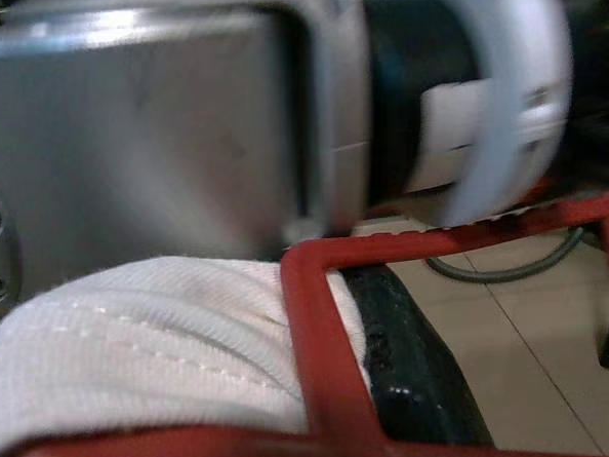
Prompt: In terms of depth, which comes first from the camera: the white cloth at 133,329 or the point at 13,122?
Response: the white cloth at 133,329

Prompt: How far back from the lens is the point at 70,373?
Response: approx. 5.8 cm

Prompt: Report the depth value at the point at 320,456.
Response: approx. 7.5 cm

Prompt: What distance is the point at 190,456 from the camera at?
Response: approx. 7.2 cm

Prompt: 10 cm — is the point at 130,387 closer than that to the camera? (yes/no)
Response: yes

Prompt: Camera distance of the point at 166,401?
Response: approx. 6.2 cm

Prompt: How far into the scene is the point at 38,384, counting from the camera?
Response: approx. 5.6 cm

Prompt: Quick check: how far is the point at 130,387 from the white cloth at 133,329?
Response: approx. 0.9 cm

